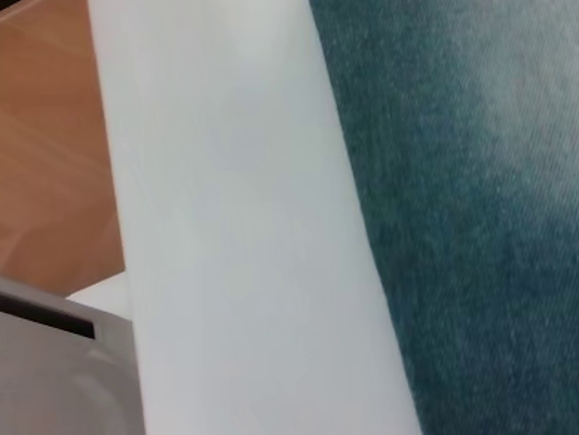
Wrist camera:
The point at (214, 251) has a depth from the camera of 26.8 cm.
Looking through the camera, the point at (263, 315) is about 25.5 cm away.
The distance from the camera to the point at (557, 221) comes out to 22.7 cm.
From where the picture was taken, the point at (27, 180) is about 134.4 cm away.
